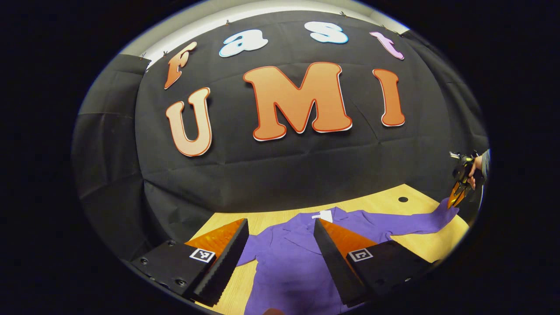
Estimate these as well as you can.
[INFO] the point at <239, 191> vs the point at <267, 116> closest: The point at <267, 116>.
[INFO] farther one between the point at <386, 180> and the point at <270, 116>: The point at <386, 180>.
[INFO] the point at <338, 260>/the point at <187, 150> closer to camera: The point at <338, 260>.
[INFO] the point at <330, 71> z-depth: 41.2 centimeters.
